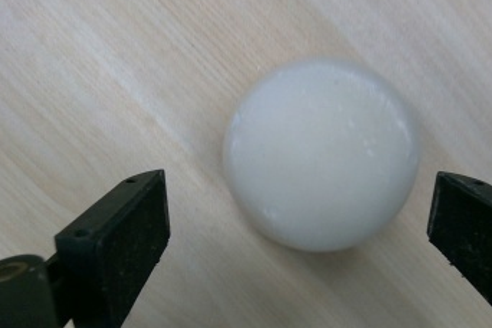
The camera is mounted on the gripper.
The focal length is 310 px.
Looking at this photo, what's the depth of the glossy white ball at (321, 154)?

10.0 cm

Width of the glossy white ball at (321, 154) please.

6.2 cm

